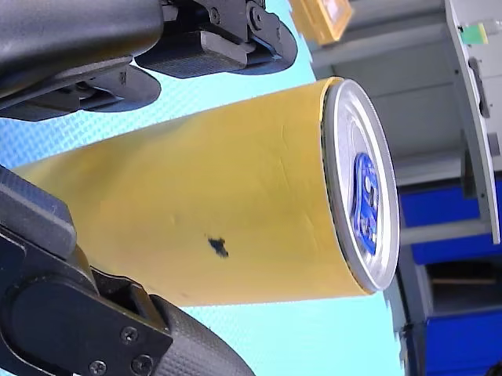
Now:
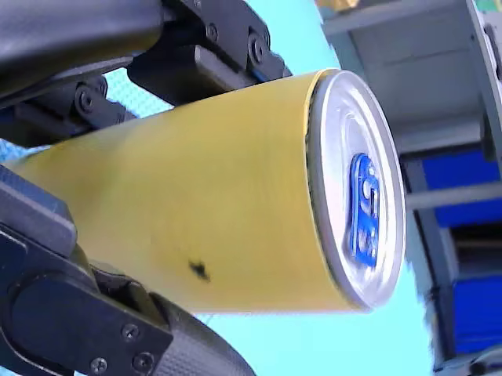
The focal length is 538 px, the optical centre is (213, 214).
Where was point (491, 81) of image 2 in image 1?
[474, 116]
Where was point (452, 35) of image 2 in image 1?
[436, 71]
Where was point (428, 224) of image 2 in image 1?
[405, 261]
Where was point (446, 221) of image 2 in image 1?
[423, 258]
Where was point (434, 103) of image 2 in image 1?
[414, 139]
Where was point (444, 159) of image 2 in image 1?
[422, 196]
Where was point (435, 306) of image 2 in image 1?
[407, 344]
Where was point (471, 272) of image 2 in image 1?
[444, 311]
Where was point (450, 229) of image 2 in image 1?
[426, 267]
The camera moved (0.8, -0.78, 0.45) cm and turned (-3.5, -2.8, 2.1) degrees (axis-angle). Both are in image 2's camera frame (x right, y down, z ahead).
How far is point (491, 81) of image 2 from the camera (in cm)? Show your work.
In image 1: (474, 116)
Lens distortion: too large to triangulate
Depth ≈ 142.8 cm
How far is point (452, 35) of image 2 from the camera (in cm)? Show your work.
In image 1: (436, 71)
Lens distortion: too large to triangulate
Depth ≈ 211.1 cm
